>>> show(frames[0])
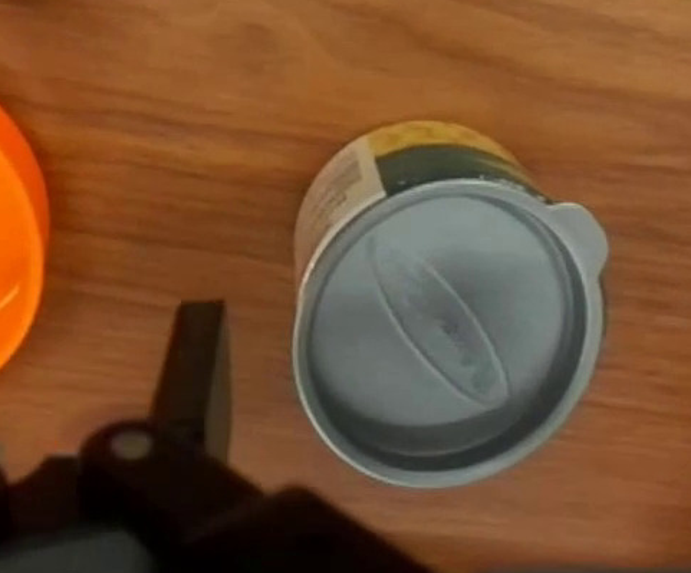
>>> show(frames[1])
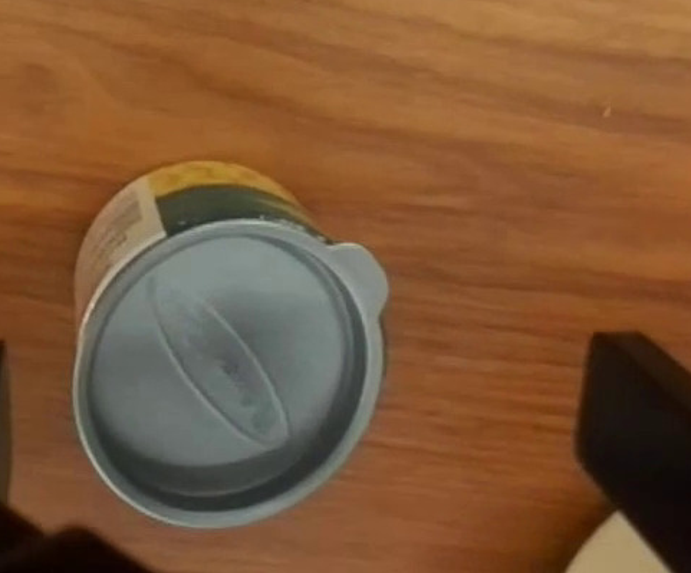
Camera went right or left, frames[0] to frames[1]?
Right
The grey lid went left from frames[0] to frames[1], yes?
Yes
